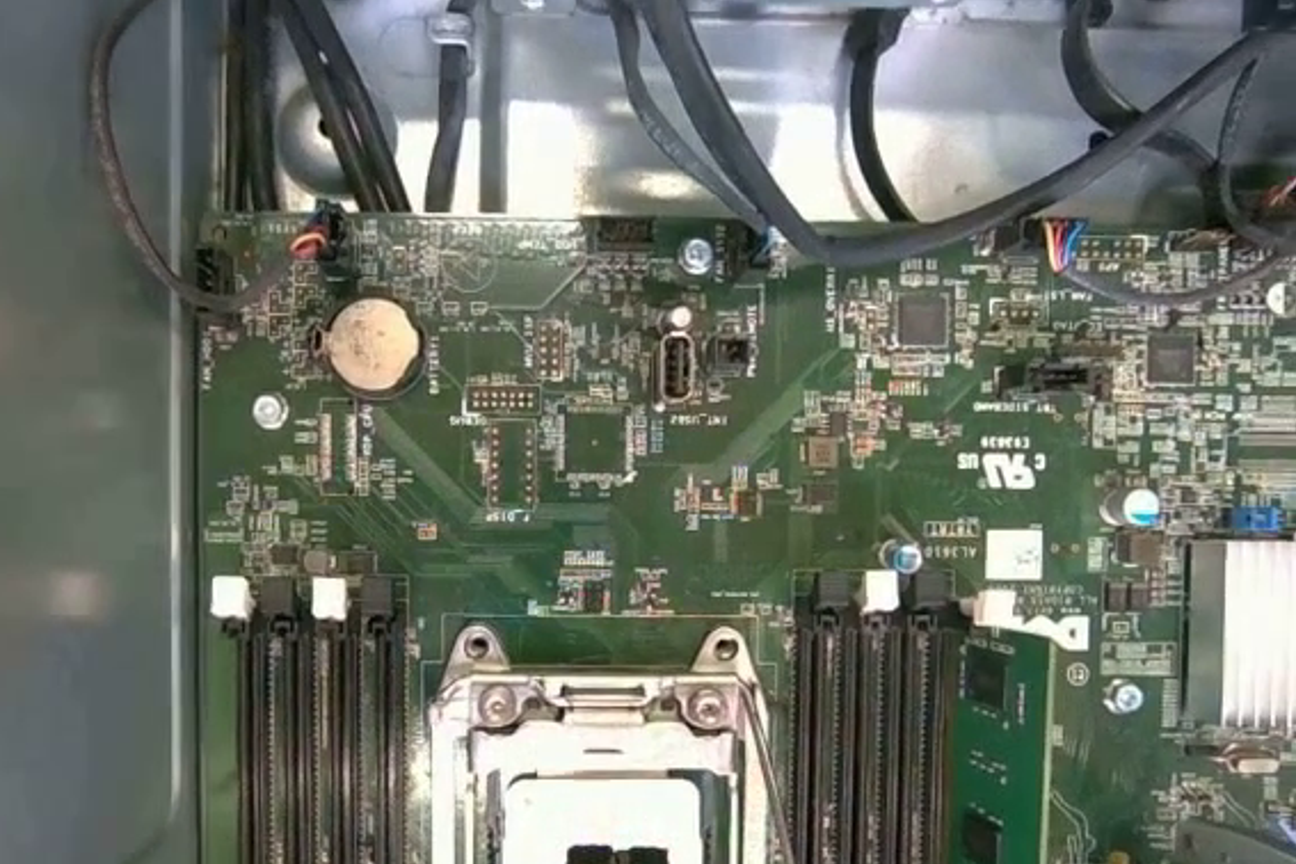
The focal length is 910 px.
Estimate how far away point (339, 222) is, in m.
0.19
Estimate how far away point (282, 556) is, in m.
0.20
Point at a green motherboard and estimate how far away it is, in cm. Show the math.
Pixel: (602, 442)
Opposite edges: (202, 619), (1189, 636)
Apparent size = sqrt((1189 - 202)^2 + (636 - 619)^2) = 987 px
Actual size ≈ 22.5 cm
Depth = focal length * actual size / apparent size = 910 * 22.5 / 987 = 20.7 cm
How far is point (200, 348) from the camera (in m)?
0.20
